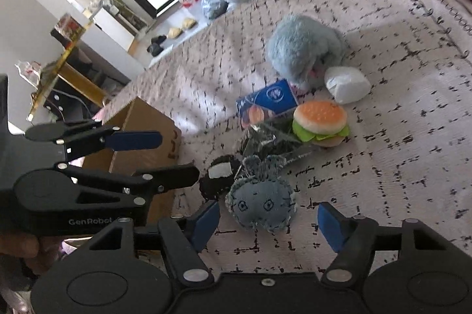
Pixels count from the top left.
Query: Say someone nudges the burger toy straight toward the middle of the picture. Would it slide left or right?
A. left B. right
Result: A
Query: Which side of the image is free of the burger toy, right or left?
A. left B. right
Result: A
